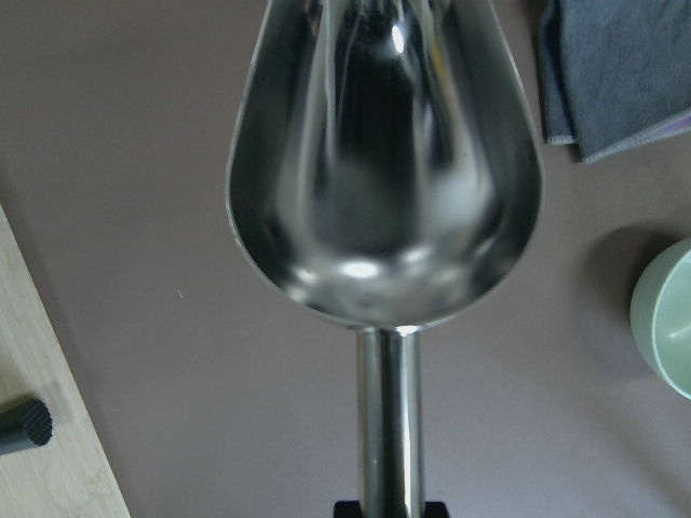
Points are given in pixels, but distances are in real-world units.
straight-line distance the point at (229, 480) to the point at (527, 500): 25.8 centimeters
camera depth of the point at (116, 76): 34.1 centimeters
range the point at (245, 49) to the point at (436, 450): 34.8 centimeters
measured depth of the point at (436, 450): 41.8 centimeters
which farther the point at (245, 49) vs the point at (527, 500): the point at (527, 500)
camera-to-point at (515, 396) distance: 42.1 centimeters
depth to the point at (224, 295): 37.3 centimeters
